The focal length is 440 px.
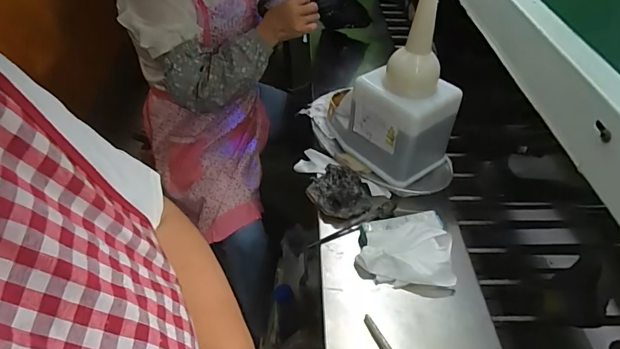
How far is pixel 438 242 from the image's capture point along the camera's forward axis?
689 millimetres

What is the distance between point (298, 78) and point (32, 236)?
1542 mm

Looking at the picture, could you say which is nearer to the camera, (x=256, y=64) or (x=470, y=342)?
(x=470, y=342)

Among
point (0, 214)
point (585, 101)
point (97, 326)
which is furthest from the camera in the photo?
point (585, 101)

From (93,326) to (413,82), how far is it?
2.071 feet

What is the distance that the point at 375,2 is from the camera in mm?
1643

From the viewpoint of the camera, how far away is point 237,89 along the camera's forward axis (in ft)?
3.159

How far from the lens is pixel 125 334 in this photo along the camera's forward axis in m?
0.222

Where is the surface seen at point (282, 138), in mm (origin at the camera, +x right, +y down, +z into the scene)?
(-102, -137, 1644)

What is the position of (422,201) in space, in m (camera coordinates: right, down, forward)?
(0.206, 0.049, 0.804)

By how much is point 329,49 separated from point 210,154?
1.940ft

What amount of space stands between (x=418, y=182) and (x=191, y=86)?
52.0 centimetres

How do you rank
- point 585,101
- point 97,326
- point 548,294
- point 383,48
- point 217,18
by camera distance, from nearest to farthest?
point 97,326, point 548,294, point 585,101, point 217,18, point 383,48

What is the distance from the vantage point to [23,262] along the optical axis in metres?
0.198

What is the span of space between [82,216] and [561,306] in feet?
2.239

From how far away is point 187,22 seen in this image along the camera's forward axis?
928mm

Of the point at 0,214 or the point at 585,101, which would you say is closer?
the point at 0,214

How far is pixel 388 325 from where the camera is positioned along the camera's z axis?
2.034 feet

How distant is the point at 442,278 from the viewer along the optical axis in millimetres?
655

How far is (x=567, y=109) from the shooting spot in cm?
91.1

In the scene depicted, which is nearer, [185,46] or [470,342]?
[470,342]

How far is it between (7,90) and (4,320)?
0.346 ft

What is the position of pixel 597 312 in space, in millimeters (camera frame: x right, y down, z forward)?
(411, 198, 627)
